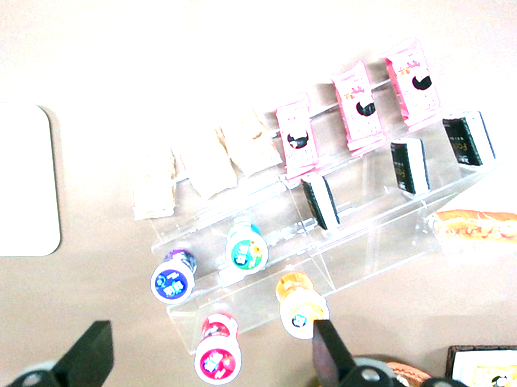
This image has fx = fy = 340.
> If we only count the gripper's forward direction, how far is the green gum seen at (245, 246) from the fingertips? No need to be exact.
~0.29 meters
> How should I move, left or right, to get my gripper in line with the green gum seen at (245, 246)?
right
